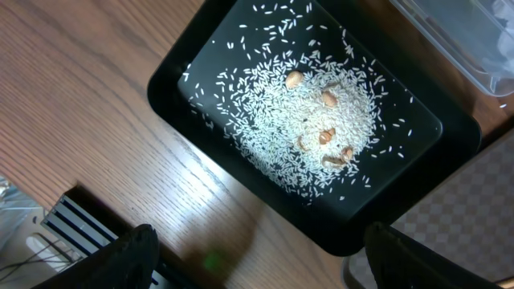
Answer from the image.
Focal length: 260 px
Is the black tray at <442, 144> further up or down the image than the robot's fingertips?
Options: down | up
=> up
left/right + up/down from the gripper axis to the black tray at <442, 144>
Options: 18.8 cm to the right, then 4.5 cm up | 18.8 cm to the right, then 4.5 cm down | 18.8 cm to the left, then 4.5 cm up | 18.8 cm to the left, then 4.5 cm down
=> 18.8 cm to the right, then 4.5 cm down
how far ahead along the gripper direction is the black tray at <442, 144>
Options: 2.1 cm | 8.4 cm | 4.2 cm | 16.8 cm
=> 16.8 cm
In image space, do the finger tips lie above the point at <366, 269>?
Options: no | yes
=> yes
